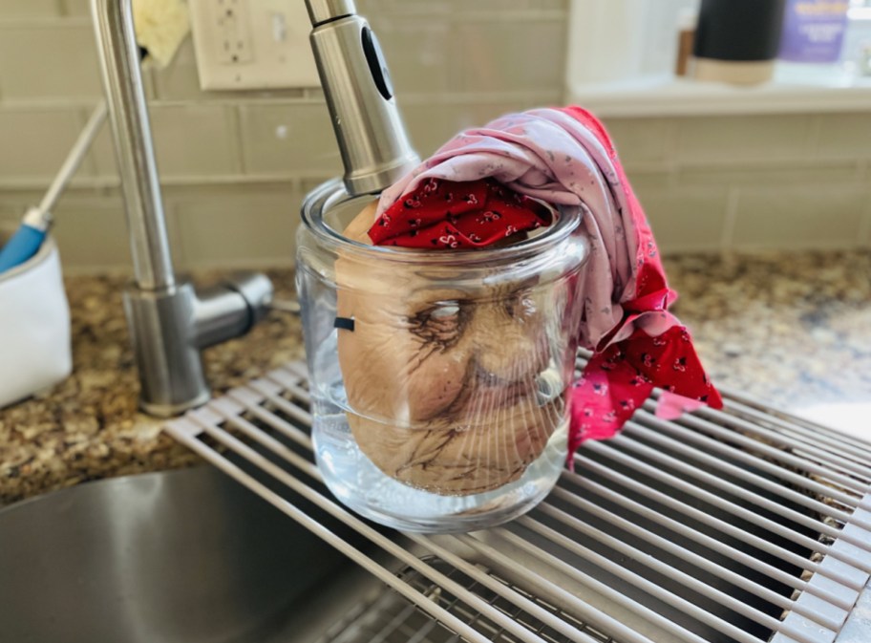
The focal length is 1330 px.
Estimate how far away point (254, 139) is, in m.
1.111
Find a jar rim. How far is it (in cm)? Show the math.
Pixel: (422, 255)
Opposite edges: (304, 223), (565, 238)
Apparent span = sqrt((565 - 304)^2 + (238 - 223)^2) = 261 px
Physical span: about 15.6 cm
Depth = focal length * physical span / apparent span = 1330 * 15.6 / 261 = 79.5 cm
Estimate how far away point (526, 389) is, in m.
0.813
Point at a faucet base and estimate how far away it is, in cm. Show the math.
Pixel: (187, 335)
Opposite edges: (139, 406), (250, 272)
Apparent span = sqrt((250 - 139)^2 + (406 - 272)^2) = 174 px
Physical span: about 12.8 cm
Depth = focal length * physical span / apparent span = 1330 * 12.8 / 174 = 97.8 cm
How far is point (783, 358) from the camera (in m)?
1.051
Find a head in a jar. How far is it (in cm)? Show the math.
Pixel: (448, 370)
Opposite edges: (345, 232), (525, 467)
Apparent span = sqrt((525 - 345)^2 + (467 - 232)^2) = 296 px
Physical span: about 17.8 cm
Depth = focal length * physical span / apparent span = 1330 * 17.8 / 296 = 80.0 cm
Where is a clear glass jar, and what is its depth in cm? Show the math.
Pixel: (437, 370)
Opposite edges: (337, 181), (489, 525)
Apparent span = sqrt((489 - 337)^2 + (525 - 181)^2) = 376 px
Physical span: about 22.8 cm
Depth = focal length * physical span / apparent span = 1330 * 22.8 / 376 = 80.6 cm
